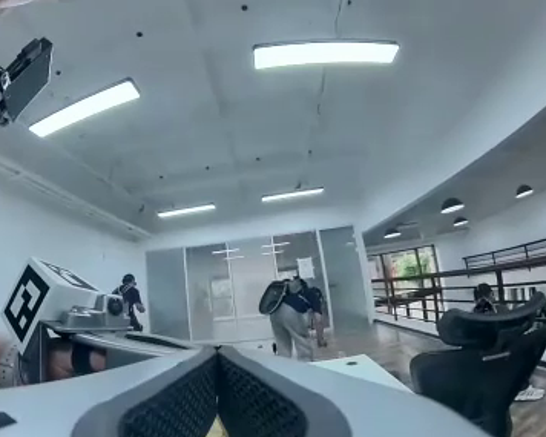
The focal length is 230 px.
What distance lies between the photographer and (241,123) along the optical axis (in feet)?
10.011

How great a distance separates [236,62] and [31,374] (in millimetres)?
2757

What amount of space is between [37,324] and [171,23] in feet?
8.289

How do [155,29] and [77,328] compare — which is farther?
[155,29]

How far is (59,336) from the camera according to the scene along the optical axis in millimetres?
115

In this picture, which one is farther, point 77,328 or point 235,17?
point 235,17

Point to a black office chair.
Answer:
(483, 367)

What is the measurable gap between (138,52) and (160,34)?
30.6 centimetres

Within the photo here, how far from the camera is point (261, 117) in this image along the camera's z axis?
117.93 inches

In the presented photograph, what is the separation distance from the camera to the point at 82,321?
135 mm

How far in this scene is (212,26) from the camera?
1.782 m

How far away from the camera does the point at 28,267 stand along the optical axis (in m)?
0.128

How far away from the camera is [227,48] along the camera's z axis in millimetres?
2030

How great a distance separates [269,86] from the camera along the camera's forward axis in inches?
100.11

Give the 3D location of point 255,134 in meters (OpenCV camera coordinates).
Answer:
(-0.225, -1.221, 3.281)

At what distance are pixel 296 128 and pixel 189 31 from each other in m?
1.886

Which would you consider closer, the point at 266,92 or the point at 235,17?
the point at 235,17

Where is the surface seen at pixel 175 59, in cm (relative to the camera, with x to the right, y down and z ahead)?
(-91.8, -167.6, 199.7)
